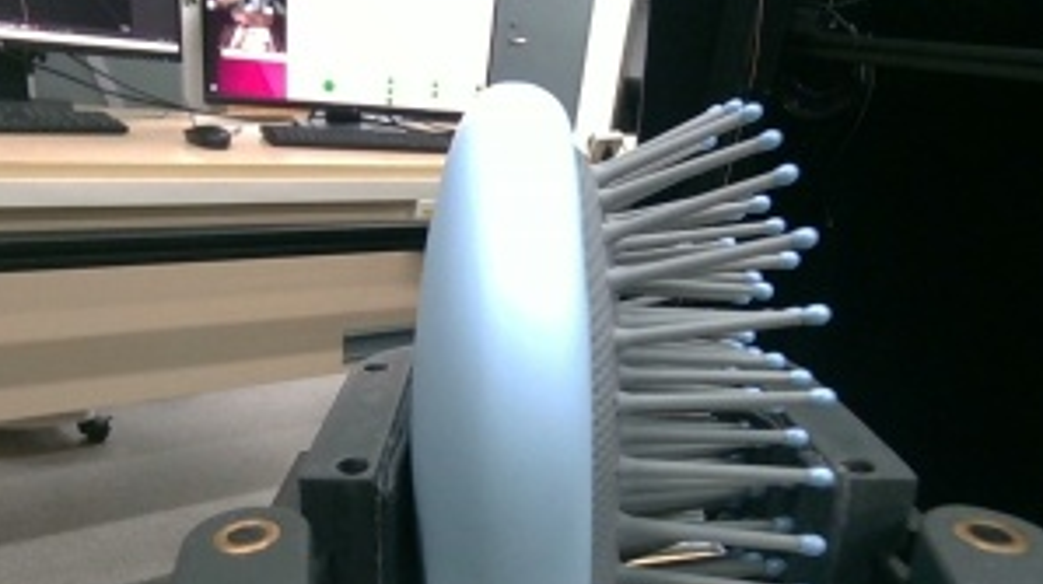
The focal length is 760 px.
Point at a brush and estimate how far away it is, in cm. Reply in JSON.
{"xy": [603, 393], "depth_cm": 7.9}
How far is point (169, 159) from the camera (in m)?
1.212
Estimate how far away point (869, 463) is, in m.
0.085
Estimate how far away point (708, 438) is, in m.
0.094
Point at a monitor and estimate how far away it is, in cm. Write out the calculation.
Location: (348, 29)
Edges: (201, 33), (491, 33)
Apparent size = 491 - 201 = 290 px
Real size ~ 60.5 cm
Distance = focal length * real size / apparent size = 760 * 60.5 / 290 = 158.6 cm
